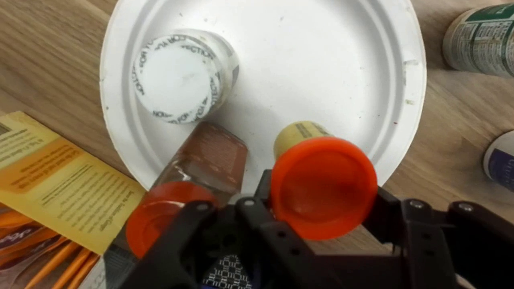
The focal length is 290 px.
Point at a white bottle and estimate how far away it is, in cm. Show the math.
Position in the image: (176, 80)
Endpoints: (168, 33), (203, 117)
Size in pixels = √((203 - 168)² + (117 - 33)²) = 91 px
Actual size ≈ 3.9 cm
Depth = focal length × actual size / size in pixels = 290 × 3.9 / 91 = 12.4 cm
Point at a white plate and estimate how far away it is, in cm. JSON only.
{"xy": [305, 72], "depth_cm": 21.3}
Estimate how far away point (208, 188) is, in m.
0.150
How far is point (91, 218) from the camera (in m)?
0.185
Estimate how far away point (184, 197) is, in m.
0.136
